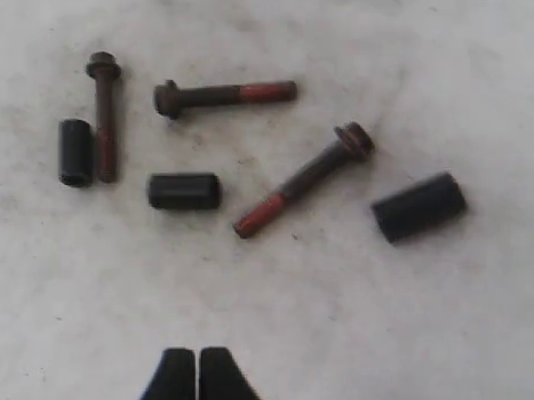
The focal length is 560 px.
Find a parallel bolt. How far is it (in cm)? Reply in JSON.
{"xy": [170, 98], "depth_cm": 29.8}
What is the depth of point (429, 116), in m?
0.259
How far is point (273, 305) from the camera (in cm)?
26.0
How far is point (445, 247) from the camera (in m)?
0.241
